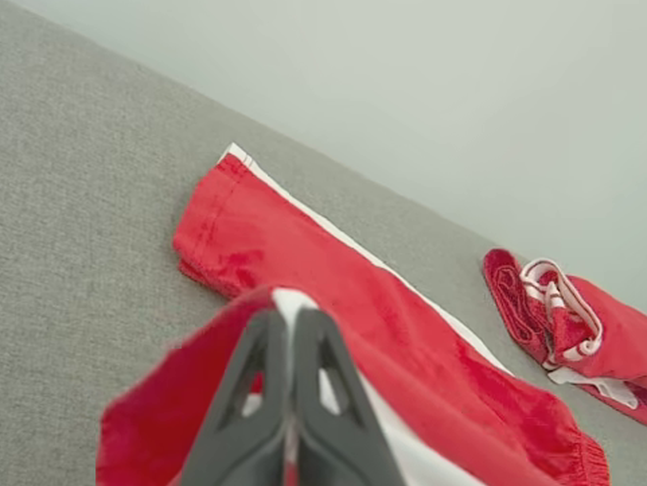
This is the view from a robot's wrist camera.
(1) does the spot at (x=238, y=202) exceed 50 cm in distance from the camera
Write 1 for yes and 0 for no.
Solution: 0
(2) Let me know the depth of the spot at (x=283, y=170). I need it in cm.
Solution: 47.1 cm
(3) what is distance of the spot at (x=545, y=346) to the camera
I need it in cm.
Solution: 50.6 cm
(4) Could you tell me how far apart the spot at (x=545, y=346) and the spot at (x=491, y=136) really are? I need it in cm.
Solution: 32.4 cm
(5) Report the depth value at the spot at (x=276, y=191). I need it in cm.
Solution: 42.0 cm
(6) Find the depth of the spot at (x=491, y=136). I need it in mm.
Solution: 763 mm
